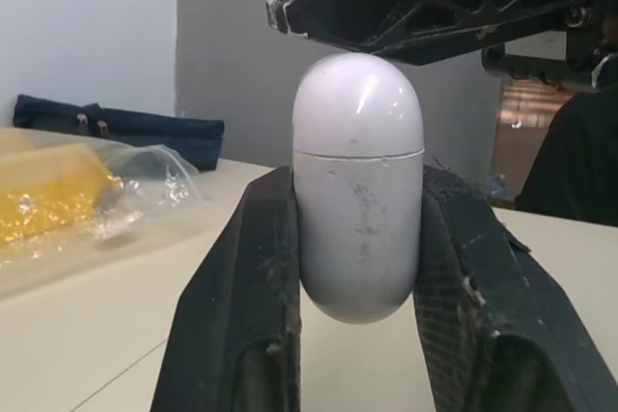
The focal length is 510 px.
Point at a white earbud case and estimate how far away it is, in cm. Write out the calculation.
Location: (358, 131)
Opposite edges: (358, 54), (358, 322)
Apparent span = 322 − 54 = 268 px
Real span ≈ 4.2 cm
Depth = focal length × real span ÷ apparent span = 510 × 4.2 ÷ 268 = 8.0 cm
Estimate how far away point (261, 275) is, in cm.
6.4
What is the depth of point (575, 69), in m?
0.138
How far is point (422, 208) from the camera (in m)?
0.081
